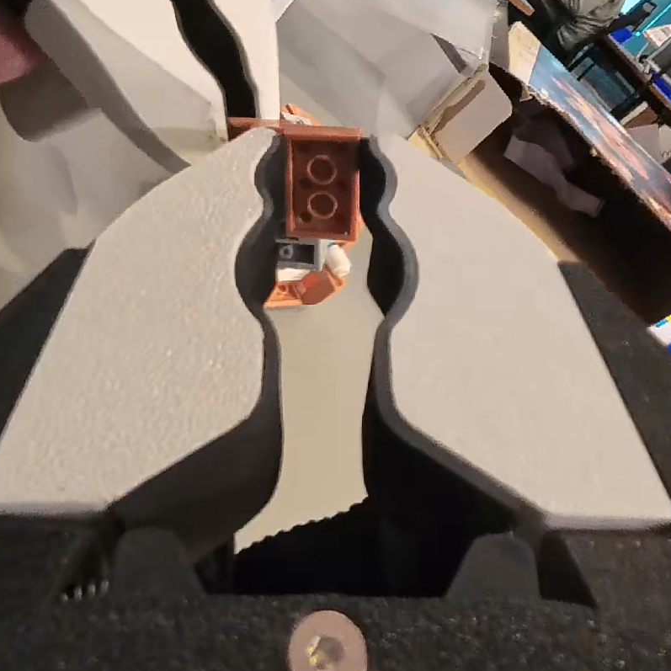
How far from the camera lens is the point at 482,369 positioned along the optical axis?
8.1 centimetres

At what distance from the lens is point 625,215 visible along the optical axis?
62.5cm

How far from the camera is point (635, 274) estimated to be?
0.623m

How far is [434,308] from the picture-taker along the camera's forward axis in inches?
3.45

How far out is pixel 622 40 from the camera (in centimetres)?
429.8

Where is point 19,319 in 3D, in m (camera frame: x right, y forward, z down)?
(-0.039, 0.084, -0.003)

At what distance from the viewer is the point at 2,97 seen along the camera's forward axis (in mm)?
160

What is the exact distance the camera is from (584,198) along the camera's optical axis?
0.618 meters

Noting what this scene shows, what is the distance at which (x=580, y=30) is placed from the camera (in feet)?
11.753

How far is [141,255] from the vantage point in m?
0.093

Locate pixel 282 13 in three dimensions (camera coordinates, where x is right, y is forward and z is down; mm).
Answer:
(-38, 432, -226)

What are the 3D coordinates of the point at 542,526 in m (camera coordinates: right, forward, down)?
(0.019, 0.069, 0.016)
